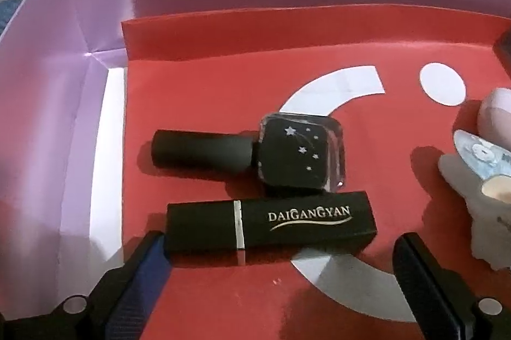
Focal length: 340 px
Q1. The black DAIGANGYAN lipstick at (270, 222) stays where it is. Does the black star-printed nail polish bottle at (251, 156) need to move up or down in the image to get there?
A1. down

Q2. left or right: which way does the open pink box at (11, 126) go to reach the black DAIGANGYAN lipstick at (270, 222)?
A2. right

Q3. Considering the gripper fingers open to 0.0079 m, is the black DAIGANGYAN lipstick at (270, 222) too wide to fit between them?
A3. yes

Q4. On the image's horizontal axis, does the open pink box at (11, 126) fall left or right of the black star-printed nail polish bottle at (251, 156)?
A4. left

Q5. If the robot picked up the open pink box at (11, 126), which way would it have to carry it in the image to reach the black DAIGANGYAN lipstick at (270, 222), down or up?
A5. down

